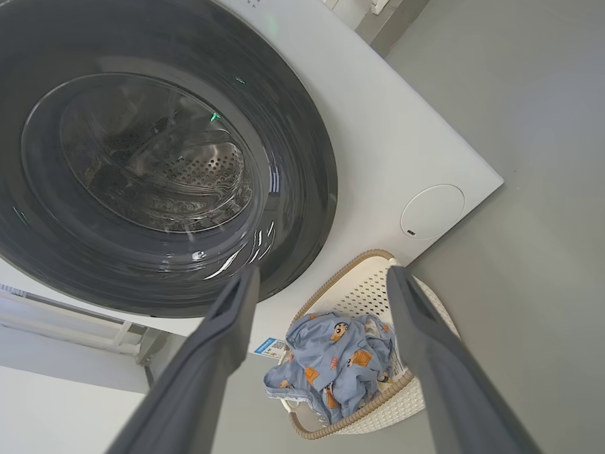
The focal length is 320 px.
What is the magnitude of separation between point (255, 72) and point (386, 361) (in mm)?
443

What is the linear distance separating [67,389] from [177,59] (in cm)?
160.7

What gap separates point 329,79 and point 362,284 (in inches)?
13.31

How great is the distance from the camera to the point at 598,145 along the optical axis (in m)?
0.397

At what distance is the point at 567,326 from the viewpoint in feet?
1.157

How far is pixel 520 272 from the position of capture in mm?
422

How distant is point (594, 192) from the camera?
38.1 cm

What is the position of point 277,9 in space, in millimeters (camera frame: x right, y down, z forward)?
(-25, -216, 315)

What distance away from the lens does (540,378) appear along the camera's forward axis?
355 millimetres

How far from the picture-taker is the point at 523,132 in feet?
1.643

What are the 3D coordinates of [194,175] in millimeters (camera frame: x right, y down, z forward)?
(-156, -75, 469)

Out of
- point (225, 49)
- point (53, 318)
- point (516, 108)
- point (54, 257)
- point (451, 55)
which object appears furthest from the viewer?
point (53, 318)

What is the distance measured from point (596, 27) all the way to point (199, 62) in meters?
0.594

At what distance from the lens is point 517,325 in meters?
0.400

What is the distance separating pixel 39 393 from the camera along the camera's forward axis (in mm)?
1325

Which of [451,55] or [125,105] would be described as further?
[451,55]

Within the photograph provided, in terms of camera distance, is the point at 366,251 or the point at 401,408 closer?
the point at 401,408

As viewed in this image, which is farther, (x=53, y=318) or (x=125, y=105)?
(x=53, y=318)

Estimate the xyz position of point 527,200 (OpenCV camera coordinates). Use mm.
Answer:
(326, -38, 452)

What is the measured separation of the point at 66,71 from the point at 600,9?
0.747 metres

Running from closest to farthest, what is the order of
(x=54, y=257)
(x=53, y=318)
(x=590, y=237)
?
(x=590, y=237)
(x=54, y=257)
(x=53, y=318)

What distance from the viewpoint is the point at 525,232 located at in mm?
438

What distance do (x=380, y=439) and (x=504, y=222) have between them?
38.4cm
